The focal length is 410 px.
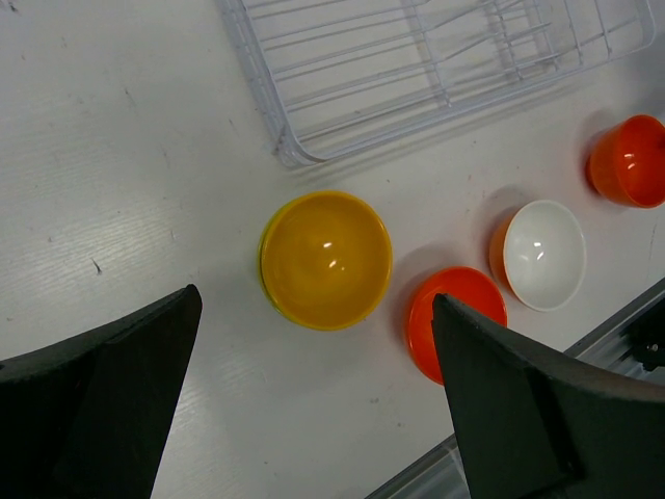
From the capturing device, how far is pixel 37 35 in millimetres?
314

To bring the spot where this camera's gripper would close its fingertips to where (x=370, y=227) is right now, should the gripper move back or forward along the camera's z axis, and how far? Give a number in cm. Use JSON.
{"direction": "forward", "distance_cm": 20.3}

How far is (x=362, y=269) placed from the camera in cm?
36.7

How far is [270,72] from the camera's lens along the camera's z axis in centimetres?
36.2

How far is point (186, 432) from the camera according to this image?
34.7 centimetres

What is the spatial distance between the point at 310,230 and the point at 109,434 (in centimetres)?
26.8

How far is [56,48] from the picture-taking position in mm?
318

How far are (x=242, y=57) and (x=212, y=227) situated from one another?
158 millimetres

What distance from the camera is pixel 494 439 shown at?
3.61 inches

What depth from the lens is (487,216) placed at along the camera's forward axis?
46.6 centimetres

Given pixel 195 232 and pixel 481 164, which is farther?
pixel 481 164

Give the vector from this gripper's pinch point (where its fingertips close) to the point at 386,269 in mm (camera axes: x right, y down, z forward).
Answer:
(53, -3, 202)

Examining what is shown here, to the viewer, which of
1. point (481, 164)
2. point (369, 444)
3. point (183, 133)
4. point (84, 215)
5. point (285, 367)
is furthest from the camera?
point (481, 164)

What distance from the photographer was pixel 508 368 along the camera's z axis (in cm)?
8.4

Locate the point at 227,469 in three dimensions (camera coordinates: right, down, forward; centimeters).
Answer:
(-9.2, 19.3, 35.8)

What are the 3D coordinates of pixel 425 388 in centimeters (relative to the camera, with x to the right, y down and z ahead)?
(10.1, 14.5, 43.3)

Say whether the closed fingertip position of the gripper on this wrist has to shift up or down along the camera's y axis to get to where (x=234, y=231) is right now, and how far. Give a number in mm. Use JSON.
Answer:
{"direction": "up", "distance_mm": 36}

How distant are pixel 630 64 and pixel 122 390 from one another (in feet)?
2.355

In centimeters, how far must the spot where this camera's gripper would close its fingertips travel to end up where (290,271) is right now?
19.9

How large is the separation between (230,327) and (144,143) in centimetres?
17.3

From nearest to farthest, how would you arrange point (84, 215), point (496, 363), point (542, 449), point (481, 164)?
point (542, 449) < point (496, 363) < point (84, 215) < point (481, 164)

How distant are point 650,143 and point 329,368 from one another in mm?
489

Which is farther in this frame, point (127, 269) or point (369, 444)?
point (369, 444)

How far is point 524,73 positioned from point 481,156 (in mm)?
127

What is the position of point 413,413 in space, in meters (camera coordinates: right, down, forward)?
(0.086, 0.170, 0.427)

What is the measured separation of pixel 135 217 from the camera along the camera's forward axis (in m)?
0.336

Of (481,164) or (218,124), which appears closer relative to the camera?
(218,124)
